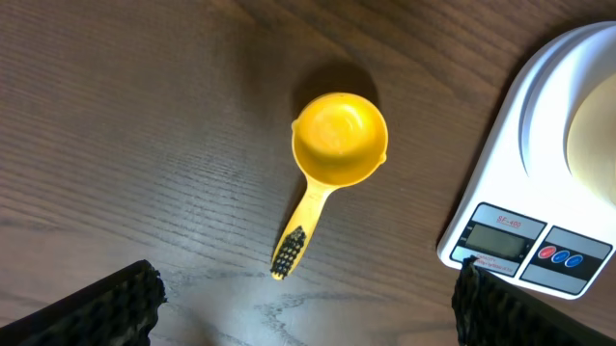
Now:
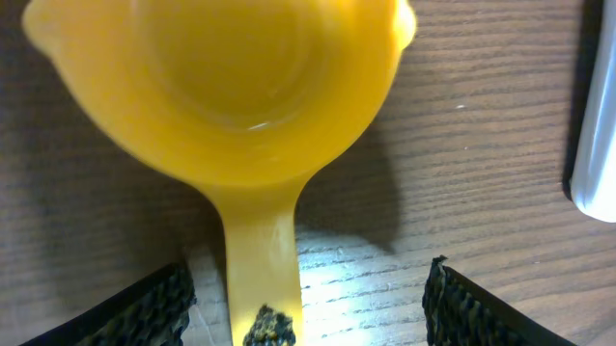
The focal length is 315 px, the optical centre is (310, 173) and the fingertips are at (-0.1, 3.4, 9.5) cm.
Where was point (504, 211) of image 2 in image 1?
[405, 242]
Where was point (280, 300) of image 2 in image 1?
[307, 226]
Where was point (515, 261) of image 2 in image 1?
[403, 268]
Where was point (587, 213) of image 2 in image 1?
[441, 260]
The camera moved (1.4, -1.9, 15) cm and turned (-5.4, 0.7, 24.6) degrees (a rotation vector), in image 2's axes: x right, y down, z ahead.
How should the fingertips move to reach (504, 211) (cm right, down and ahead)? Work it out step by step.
Match in image 1: (405, 242)
Lens distortion: small
Corrected for the turn = (405, 242) rotated by (5.4, -0.7, -24.6) degrees = (414, 168)
Shift in x = 414 - 504 = -90 px
Pixels from centre = 414 - 310 = 104 px
Depth = (focal length * move right - pixels from centre * move ahead) / shift = (315 * 1.4 - 104 * 15) / (-90) = (441 - 1560) / (-90) = -1119 / (-90) = 12.4 cm
Right of the camera = (x - centre x) * depth / focal length = (504 - 310) * 12.4 / 315 = 7.6 cm
Down from the camera = (y - centre y) * depth / focal length = (211 - 173) * 12.4 / 315 = 1.5 cm
Offset = (right, down, depth) - fingertips = (7.6, 1.5, 12.4) - (-0.1, 3.4, 9.5) = (7.7, -1.9, 2.9) cm
If I closed now, would that point be between the fingertips? no
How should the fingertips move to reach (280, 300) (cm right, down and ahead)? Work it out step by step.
Match in image 1: (307, 226)
Lens distortion: small
Corrected for the turn = (307, 226) rotated by (5.4, -0.7, -24.6) degrees = (319, 194)
Shift in y = 194 - 300 = -106 px
Pixels from centre = 194 - 173 = 21 px
Depth = (focal length * move down - pixels from centre * move ahead) / shift = (315 * (-1.9) - 21 * 15) / (-106) = (-598.5 - 315) / (-106) = -913.5 / (-106) = 8.6 cm
Right of the camera = (x - centre x) * depth / focal length = (280 - 310) * 8.6 / 315 = -0.8 cm
Down from the camera = (y - centre y) * depth / focal length = (300 - 173) * 8.6 / 315 = 3.5 cm
Offset = (right, down, depth) - fingertips = (-0.8, 3.5, 8.6) - (-0.1, 3.4, 9.5) = (-0.7, 0.1, -0.9) cm
If I closed now, would that point be between the fingertips? yes
